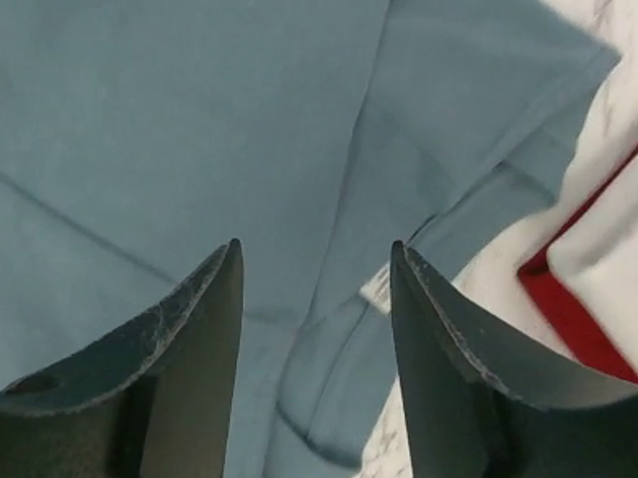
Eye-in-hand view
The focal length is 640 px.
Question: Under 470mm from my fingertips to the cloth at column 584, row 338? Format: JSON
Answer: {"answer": true}

